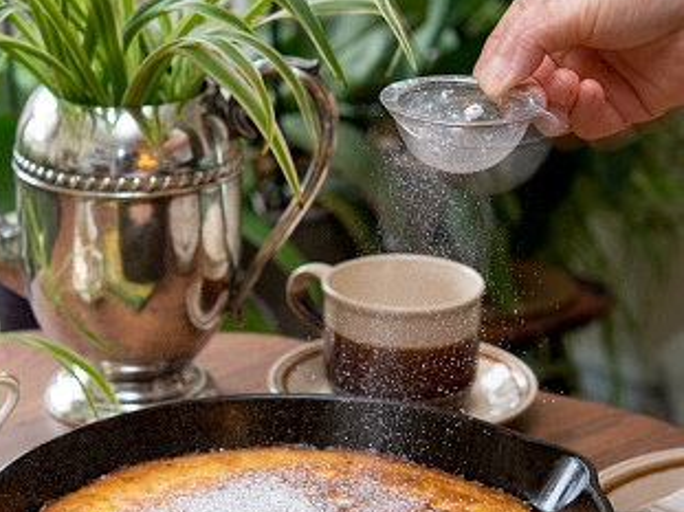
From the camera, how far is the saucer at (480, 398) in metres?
approx. 1.147 m
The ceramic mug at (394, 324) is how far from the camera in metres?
approx. 1.066 m
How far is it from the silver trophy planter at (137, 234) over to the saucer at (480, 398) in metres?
approx. 0.216 m
